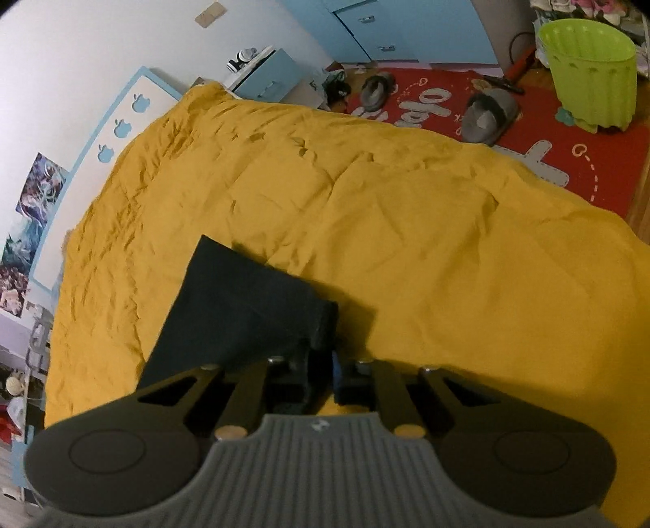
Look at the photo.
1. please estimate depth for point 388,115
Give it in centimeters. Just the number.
115.6
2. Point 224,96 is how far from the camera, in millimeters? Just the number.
923
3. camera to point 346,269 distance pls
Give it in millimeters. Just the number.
169
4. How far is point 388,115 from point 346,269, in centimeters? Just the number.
122.4
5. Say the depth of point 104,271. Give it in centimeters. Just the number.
88.9
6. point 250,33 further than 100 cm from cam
Yep.
